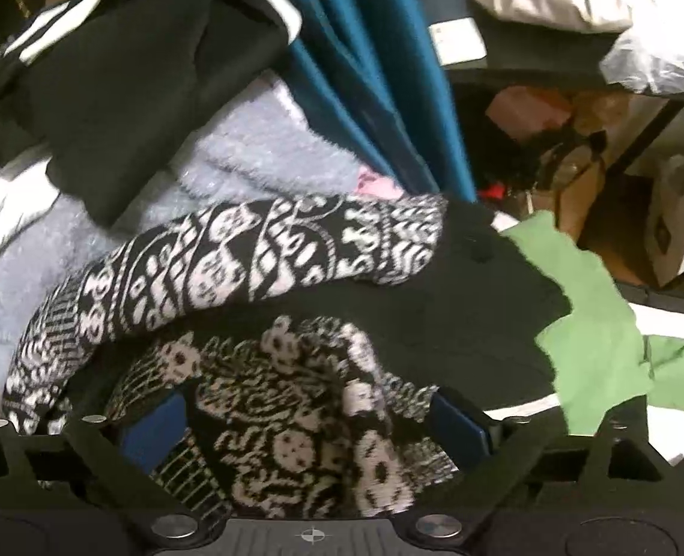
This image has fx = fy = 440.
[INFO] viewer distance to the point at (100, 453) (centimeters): 7.4
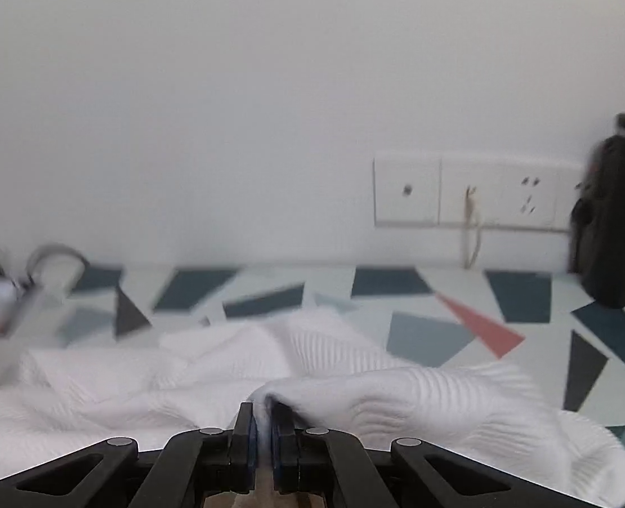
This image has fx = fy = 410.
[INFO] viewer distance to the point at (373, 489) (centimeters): 6.7
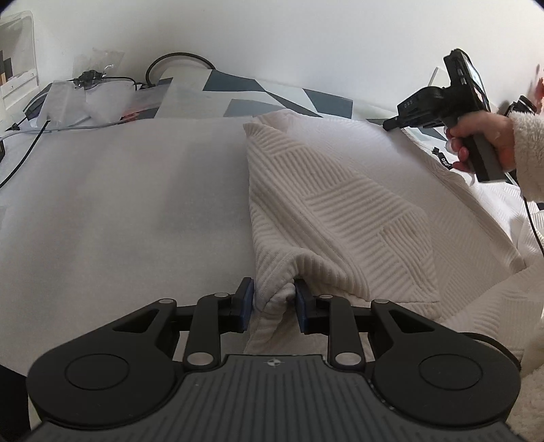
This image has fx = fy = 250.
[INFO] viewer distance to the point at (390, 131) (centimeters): 37.8
